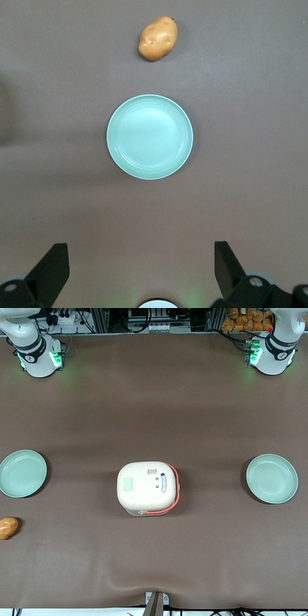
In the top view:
The gripper tips — how far from the pale green plate at pixel x=149, y=136?
[A] 427 millimeters [B] 271 millimeters [C] 172 millimeters
A
Report the distance the potato at pixel x=158, y=39 lies ahead of the fingertips along the gripper's heading.
[A] 216 millimeters [B] 369 millimeters
B
Give the lateral move that would center the gripper on the potato at pixel x=158, y=39.
Right: 5 millimeters
From what the wrist cam shows, up or down to be dead-on the potato at pixel x=158, y=39?
[A] up [B] down
A
